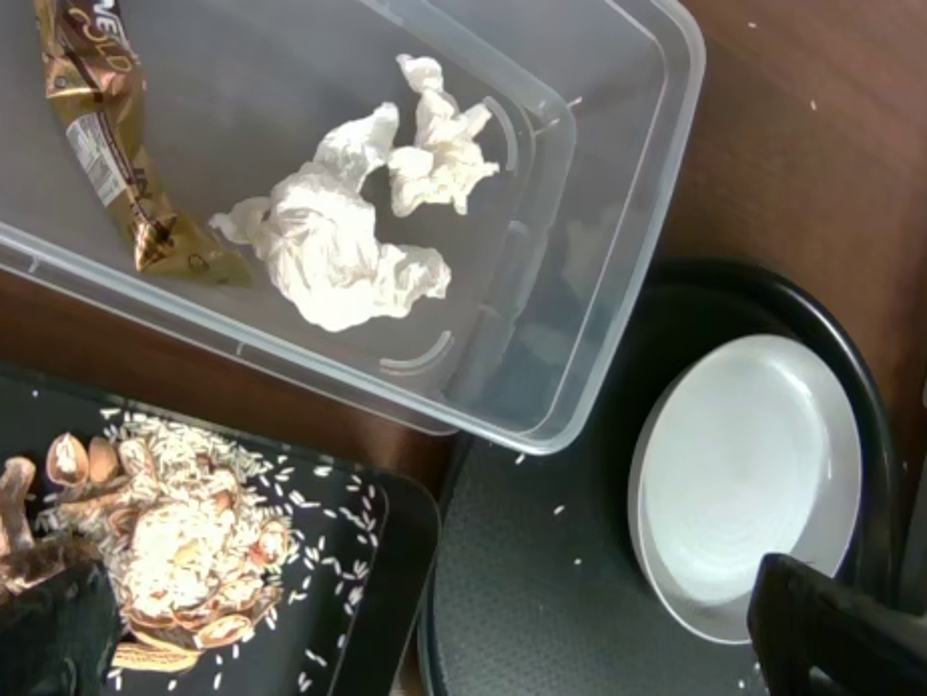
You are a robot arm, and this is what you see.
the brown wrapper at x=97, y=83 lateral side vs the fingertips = Left.
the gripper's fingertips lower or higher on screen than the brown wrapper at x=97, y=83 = Lower.
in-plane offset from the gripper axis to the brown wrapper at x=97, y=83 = Left by 4.8 in, up by 2.4 in.
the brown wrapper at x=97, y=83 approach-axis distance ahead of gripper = 7.2 in.
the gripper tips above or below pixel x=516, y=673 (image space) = Above.
